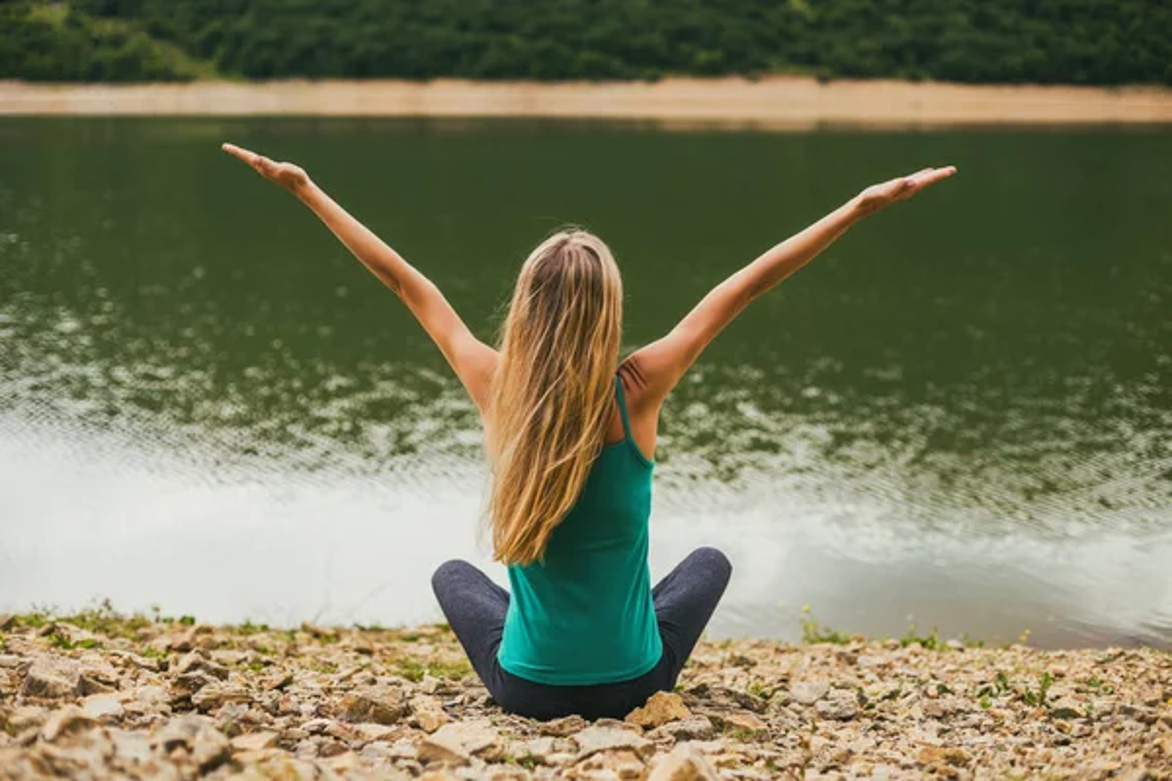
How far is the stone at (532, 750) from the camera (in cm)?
354.3
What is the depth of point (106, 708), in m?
3.599
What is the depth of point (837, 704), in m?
4.879
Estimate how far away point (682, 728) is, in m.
3.822
